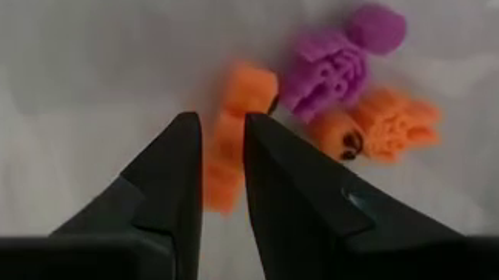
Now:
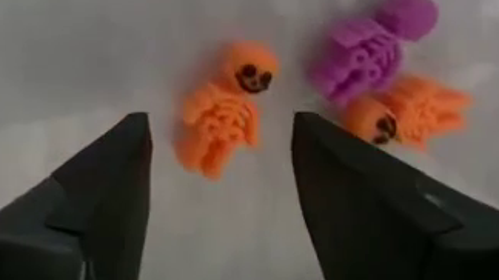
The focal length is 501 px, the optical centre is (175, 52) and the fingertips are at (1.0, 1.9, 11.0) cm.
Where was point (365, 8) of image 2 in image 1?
[334, 19]
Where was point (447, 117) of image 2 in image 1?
[419, 132]
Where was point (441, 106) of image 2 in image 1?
[412, 121]
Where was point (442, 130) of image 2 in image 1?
[414, 145]
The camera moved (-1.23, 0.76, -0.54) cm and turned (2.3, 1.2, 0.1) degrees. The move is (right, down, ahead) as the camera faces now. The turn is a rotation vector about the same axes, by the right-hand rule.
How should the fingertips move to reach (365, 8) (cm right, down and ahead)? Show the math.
Match in image 1: (334, 19)
Lens distortion: small
With the camera's turn undone = (334, 19) rotated by (-2.3, -1.2, -0.1) degrees = (322, 39)
Disparity in x = 322 − 365 = -43 px
Pixels from centre = 322 − 175 = 147 px
Depth = (focal length × move right − pixels from centre × move ahead) ÷ disparity = (501 × (-1.23) − 147 × (-0.54)) ÷ (-43) = (-616.23 − (-79.38)) ÷ (-43) = -536.85 ÷ (-43) = 12.5 cm
Right of the camera = (x − centre x) × depth ÷ focal length = (365 − 175) × 12.5 ÷ 501 = 4.7 cm
Down from the camera = (y − centre y) × depth ÷ focal length = (8 − 52) × 12.5 ÷ 501 = -1.1 cm
From the fingertips = (right, down, depth) − fingertips = (4.7, -1.1, 12.5) − (1.0, 1.9, 11.0) = (3.7, -3.0, 1.5) cm
If I closed now, would that point be between the fingertips? no
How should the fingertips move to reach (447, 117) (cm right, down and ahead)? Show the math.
Match in image 1: (419, 132)
Lens distortion: small
With the camera's turn undone = (419, 132) rotated by (-2.3, -1.2, -0.1) degrees = (408, 151)
Disparity in x = 408 − 447 = -39 px
Pixels from centre = 408 − 175 = 233 px
Depth = (focal length × move right − pixels from centre × move ahead) ÷ disparity = (501 × (-1.23) − 233 × (-0.54)) ÷ (-39) = (-616.23 − (-125.82)) ÷ (-39) = -490.41 ÷ (-39) = 12.6 cm
Right of the camera = (x − centre x) × depth ÷ focal length = (447 − 175) × 12.6 ÷ 501 = 6.8 cm
Down from the camera = (y − centre y) × depth ÷ focal length = (117 − 52) × 12.6 ÷ 501 = 1.6 cm
From the fingertips = (right, down, depth) − fingertips = (6.8, 1.6, 12.6) − (1.0, 1.9, 11.0) = (5.8, -0.3, 1.6) cm
If I closed now, would that point be between the fingertips? no
